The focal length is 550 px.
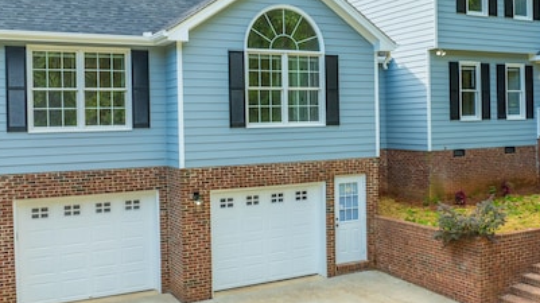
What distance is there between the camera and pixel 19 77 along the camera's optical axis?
31.9 feet

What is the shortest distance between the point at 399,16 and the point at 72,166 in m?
9.88

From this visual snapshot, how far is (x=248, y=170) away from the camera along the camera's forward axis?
10864mm

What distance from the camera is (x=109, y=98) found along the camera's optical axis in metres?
10.6

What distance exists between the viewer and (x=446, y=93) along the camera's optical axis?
581 inches

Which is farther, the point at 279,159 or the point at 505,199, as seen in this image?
the point at 505,199

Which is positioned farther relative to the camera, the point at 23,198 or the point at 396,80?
the point at 396,80

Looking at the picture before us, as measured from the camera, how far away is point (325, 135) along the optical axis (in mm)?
11523

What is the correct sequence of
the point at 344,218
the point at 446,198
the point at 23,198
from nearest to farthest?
the point at 23,198 < the point at 344,218 < the point at 446,198

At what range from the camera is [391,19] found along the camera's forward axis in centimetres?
1578

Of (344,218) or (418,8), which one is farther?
(418,8)

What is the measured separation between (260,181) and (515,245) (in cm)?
487

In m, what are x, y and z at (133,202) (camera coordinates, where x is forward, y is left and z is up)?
(10.89, 2.62, -0.98)

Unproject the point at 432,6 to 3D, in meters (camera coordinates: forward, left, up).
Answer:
(14.13, -4.30, 3.84)

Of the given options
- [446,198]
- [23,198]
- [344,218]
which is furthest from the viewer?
[446,198]

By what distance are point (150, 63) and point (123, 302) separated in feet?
14.8

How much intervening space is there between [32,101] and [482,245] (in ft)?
27.0

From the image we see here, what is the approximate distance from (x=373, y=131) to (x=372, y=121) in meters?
0.21

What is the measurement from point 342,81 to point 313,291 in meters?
4.35

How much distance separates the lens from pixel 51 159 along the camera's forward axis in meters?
10.1

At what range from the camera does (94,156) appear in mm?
10386

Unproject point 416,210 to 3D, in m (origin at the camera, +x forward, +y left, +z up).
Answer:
(13.80, -3.73, -1.50)

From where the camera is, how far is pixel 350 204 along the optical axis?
39.4 feet
